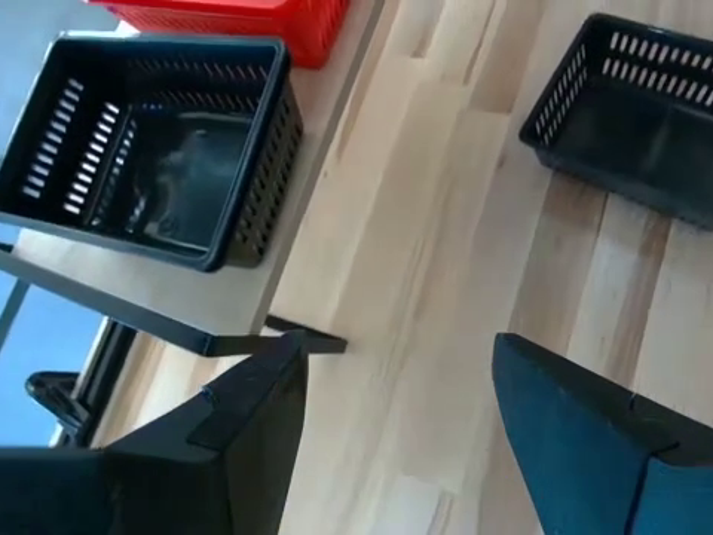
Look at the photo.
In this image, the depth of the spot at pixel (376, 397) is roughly 37.3cm.
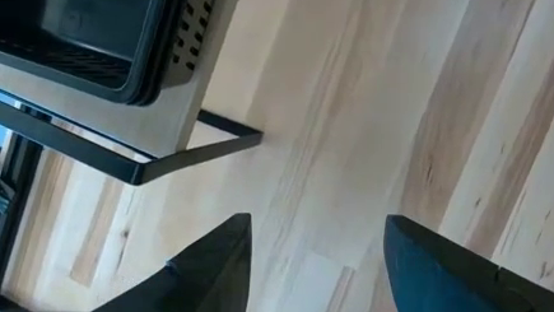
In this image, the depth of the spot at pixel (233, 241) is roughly 8.6cm.
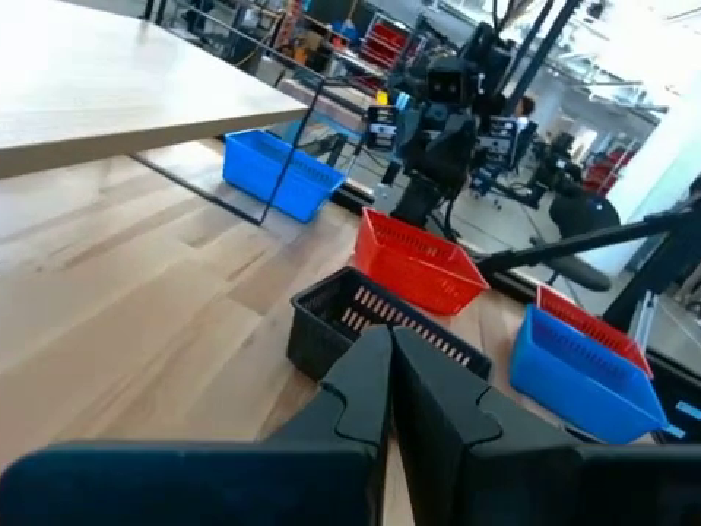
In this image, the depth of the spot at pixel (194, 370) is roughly 31.9cm.
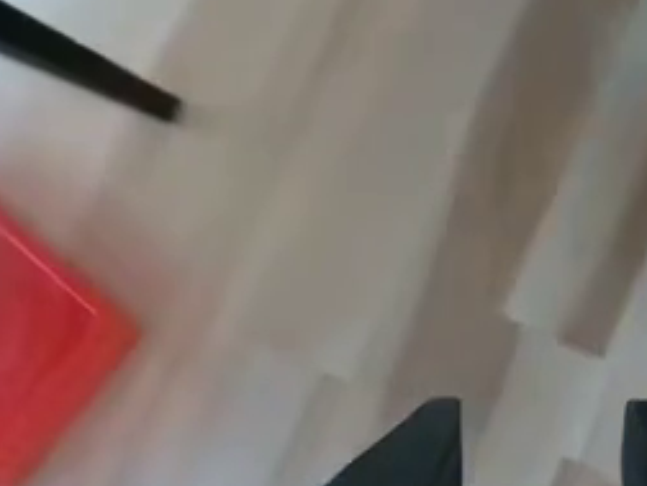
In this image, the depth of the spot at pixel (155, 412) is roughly 35.4cm.
